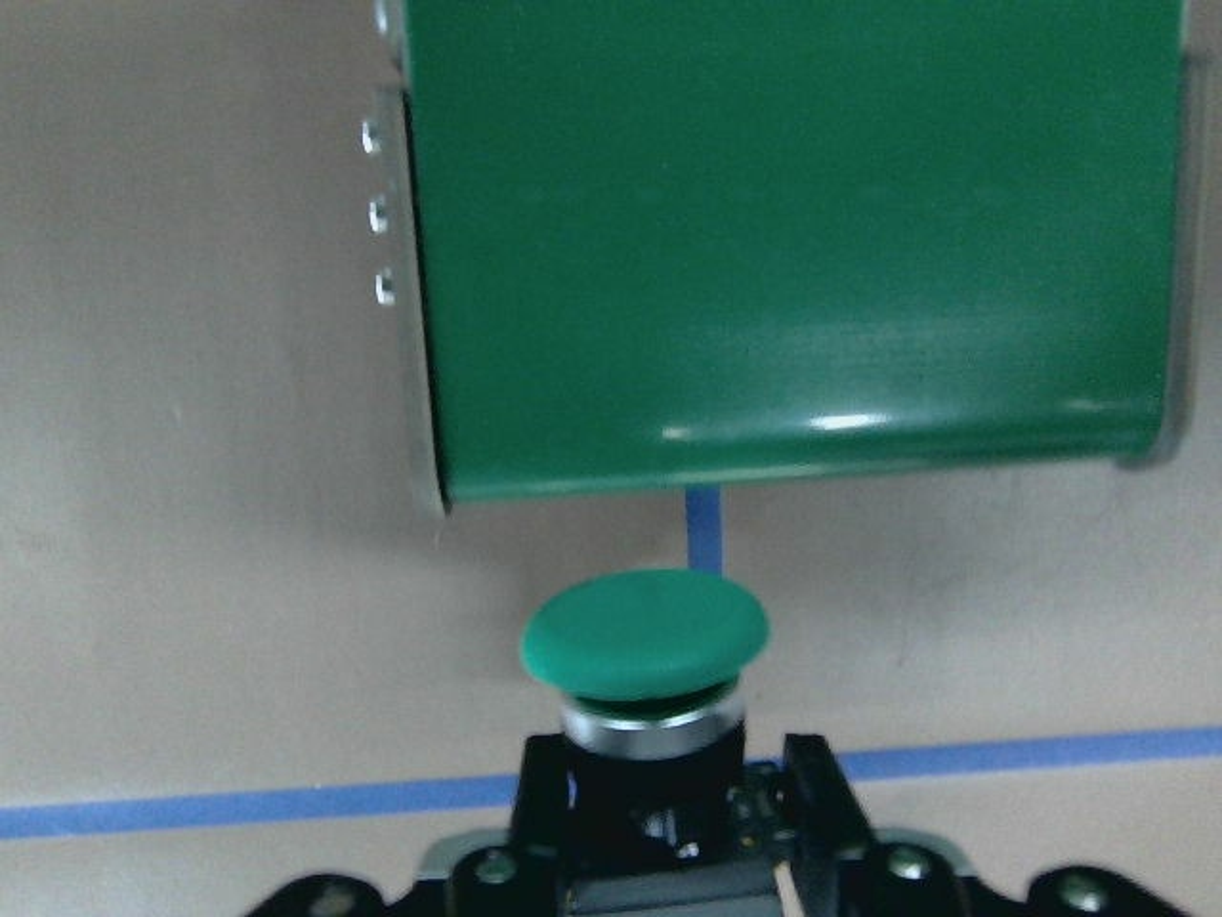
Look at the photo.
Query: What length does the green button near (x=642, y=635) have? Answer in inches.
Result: 1.7 inches
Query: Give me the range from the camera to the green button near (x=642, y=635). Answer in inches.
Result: 6.0 inches
